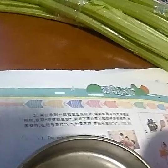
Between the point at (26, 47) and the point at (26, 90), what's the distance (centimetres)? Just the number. 7.7
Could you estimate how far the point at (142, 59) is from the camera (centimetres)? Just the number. 31.0
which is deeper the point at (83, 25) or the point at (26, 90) point at (83, 25)
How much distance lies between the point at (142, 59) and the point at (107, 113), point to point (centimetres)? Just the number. 15.4
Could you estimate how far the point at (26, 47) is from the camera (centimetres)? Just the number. 23.6
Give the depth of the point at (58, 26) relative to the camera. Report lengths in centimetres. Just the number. 30.0
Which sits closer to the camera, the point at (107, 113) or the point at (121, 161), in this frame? point at (121, 161)
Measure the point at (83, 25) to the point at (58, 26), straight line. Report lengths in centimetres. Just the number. 4.0
